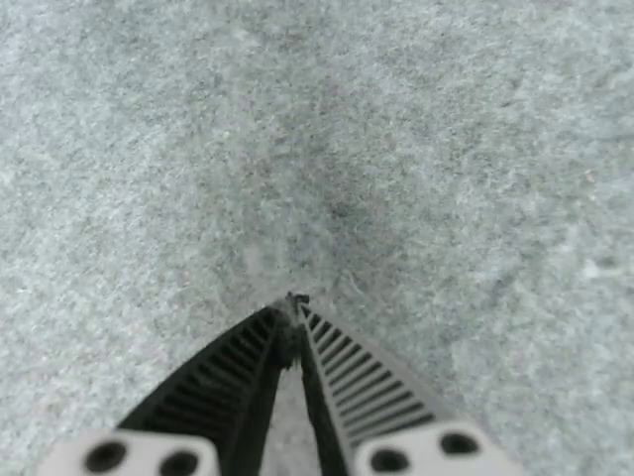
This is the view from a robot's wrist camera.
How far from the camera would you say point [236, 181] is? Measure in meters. 0.172 meters
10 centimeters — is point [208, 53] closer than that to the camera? no
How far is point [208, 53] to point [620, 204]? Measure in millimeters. 165 millimeters
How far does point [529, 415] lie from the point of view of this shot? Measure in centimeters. 12.9 centimeters
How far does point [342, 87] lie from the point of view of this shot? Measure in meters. 0.172 meters
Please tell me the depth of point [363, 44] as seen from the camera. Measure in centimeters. 17.3 centimeters
